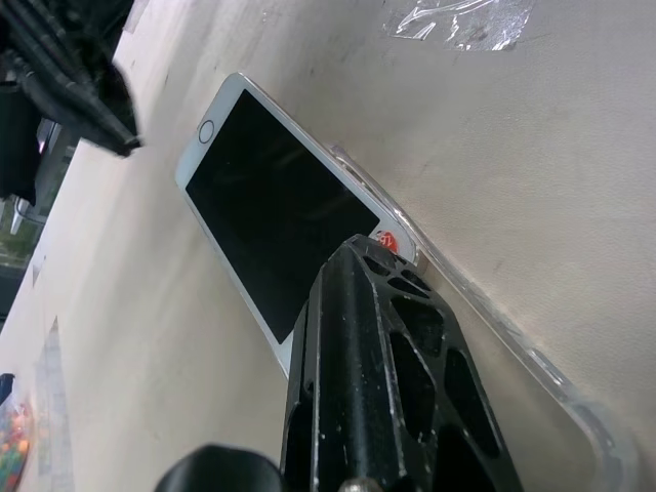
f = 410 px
How far back from the lens is the spot at pixel (611,300)? [cm] No need to be exact. Digits only. 8
Of the two, the spot at pixel (163,297) and the spot at pixel (505,165), which is closest to the camera? spot at pixel (505,165)
Please verify whether the lens is less than 5 cm from the spot at pixel (444,158). Return a boolean. False
What's the distance from my viewpoint to the spot at pixel (227,84)? [cm] No need to be exact. Digits only. 19
Quick one: depth of the spot at pixel (436,160)? [cm] No need to be exact. Digits only. 11
